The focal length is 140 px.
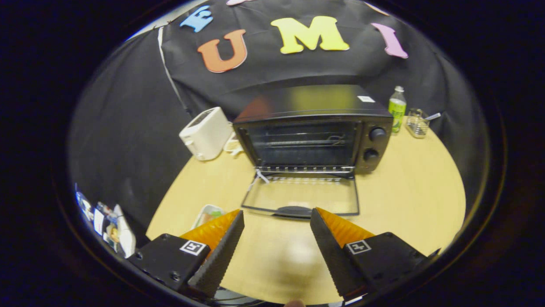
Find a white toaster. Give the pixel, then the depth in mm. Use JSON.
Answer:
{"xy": [205, 133], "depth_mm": 486}

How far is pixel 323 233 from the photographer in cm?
10.0

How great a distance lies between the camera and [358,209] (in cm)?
24.5

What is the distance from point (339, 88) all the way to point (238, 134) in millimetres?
326

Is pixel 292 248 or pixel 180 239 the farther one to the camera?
pixel 292 248

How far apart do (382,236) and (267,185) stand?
35.7cm

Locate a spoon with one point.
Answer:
(433, 117)

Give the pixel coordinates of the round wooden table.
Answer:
(411,203)

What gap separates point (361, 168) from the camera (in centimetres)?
32.2

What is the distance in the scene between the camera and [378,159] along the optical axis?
0.904 feet

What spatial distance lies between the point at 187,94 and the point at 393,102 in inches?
43.39

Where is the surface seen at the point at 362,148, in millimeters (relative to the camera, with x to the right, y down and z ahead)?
(198, -16, 275)

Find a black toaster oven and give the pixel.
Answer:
(317, 128)

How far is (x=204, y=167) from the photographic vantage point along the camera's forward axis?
1.763ft

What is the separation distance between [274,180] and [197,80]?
836mm

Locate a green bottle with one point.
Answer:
(397,108)

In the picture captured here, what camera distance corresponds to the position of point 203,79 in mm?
697

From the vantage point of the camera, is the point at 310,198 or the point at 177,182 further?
the point at 177,182

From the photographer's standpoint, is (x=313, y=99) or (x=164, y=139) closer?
(x=313, y=99)

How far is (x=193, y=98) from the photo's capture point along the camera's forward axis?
789mm

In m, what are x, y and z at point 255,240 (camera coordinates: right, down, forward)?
(-0.041, 0.229, 0.272)

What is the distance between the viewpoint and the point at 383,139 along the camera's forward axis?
229mm
